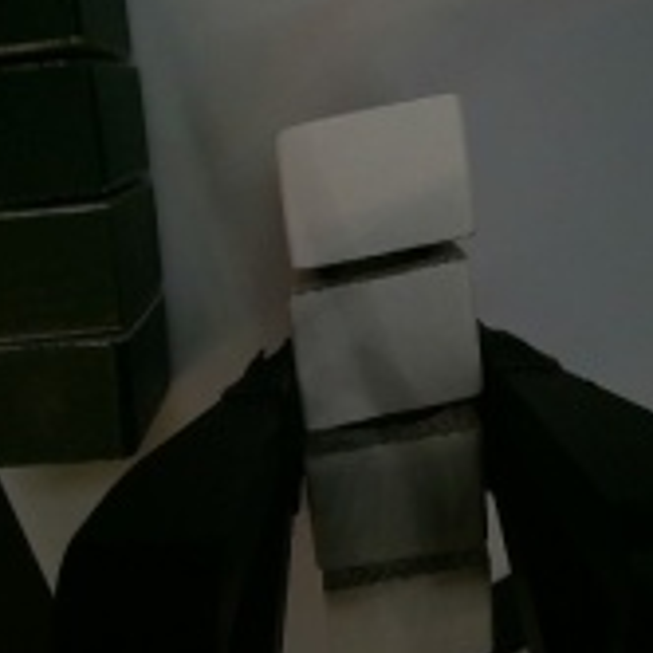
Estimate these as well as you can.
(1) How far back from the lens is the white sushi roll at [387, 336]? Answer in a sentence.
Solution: The camera is separated from the white sushi roll at [387, 336] by 10.6 centimeters.
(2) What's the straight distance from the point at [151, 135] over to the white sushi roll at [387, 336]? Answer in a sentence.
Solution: A straight line from the point at [151, 135] to the white sushi roll at [387, 336] would be 9.1 centimeters long.
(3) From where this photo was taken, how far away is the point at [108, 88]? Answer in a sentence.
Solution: The camera is separated from the point at [108, 88] by 13.7 centimeters.
